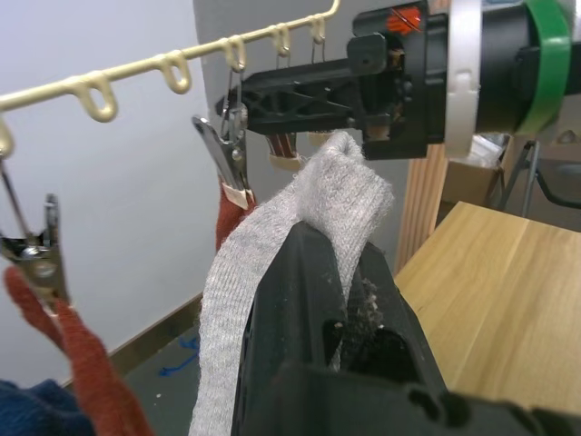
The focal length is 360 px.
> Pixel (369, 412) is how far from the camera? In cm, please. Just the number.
4.6
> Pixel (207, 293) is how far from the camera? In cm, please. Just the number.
11.1
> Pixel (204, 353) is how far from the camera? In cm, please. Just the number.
10.2
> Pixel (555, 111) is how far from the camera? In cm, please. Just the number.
12.5
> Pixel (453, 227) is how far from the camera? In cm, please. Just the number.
48.2
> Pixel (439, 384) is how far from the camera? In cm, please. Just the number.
5.9
